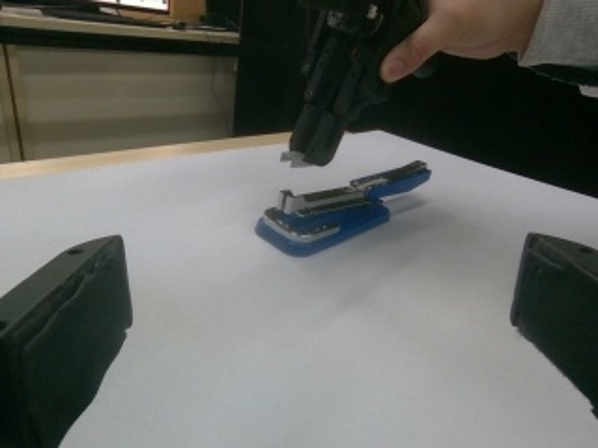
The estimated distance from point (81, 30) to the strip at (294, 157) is 46.8in.
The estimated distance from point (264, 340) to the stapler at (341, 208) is 6.3in.
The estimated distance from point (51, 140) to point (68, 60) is 10.8in.
